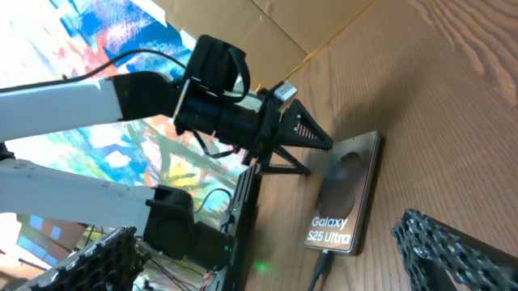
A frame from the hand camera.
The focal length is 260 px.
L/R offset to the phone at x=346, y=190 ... right 0.109 m
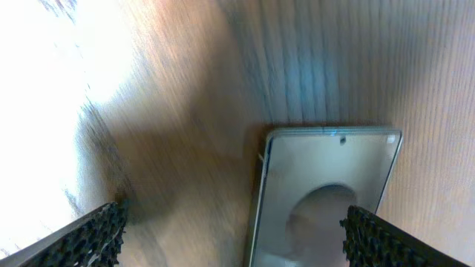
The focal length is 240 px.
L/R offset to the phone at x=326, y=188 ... right 0.049 m
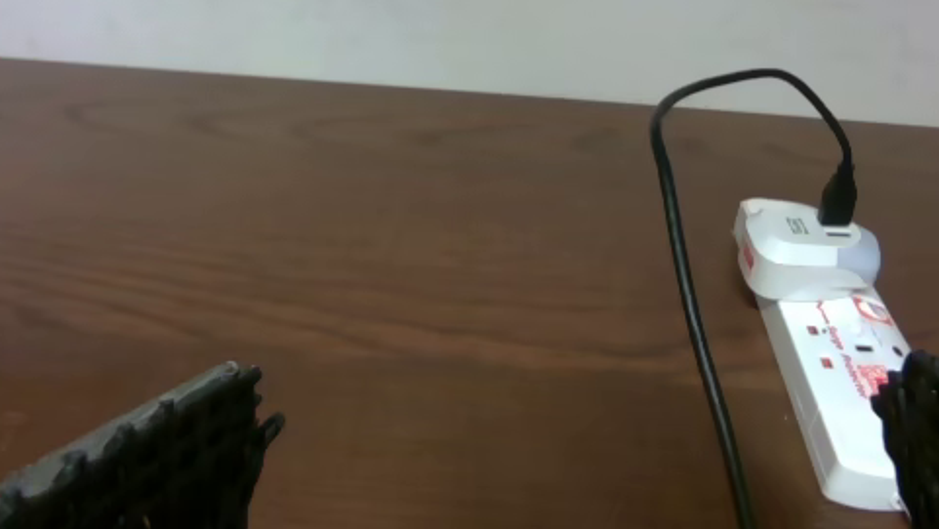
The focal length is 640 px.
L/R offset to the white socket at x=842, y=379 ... right 0.126 m
